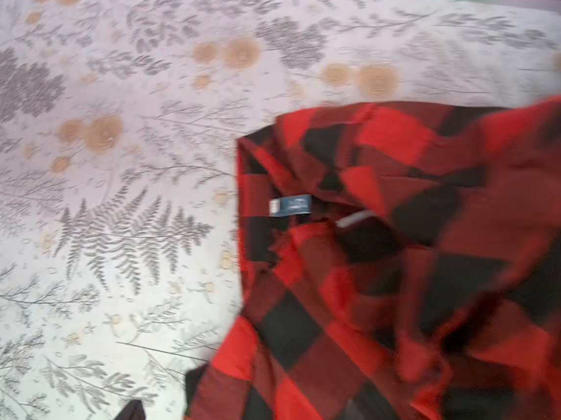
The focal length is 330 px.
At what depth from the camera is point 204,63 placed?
14.67 inches

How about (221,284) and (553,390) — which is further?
(221,284)

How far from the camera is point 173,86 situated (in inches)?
14.32

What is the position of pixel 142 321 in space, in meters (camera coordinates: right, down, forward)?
(-0.123, 0.092, 0.274)

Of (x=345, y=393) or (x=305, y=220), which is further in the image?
(x=305, y=220)

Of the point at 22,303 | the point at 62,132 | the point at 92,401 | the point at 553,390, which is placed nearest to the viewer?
the point at 553,390

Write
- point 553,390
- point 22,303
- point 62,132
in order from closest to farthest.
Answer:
point 553,390 < point 22,303 < point 62,132

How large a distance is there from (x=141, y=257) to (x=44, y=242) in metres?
0.11

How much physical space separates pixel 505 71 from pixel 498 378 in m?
0.28

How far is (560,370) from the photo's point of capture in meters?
0.19

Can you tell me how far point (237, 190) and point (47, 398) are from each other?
238mm

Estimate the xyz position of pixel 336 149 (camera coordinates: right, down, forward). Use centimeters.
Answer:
(3.7, -3.9, 23.8)

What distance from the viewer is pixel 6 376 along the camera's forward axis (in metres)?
0.26

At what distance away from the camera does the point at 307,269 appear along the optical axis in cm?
24.7

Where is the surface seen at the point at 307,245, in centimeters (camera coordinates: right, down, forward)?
(1.9, 2.6, 25.2)

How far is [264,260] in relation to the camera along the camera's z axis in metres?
0.28

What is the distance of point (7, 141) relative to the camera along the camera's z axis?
34.7 centimetres

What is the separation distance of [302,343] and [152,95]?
0.29 metres

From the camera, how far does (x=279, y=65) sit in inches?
14.44

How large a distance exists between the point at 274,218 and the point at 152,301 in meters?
0.13

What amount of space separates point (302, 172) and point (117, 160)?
7.77 inches

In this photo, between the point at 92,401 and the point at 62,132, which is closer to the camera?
the point at 92,401

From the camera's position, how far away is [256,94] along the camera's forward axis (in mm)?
354
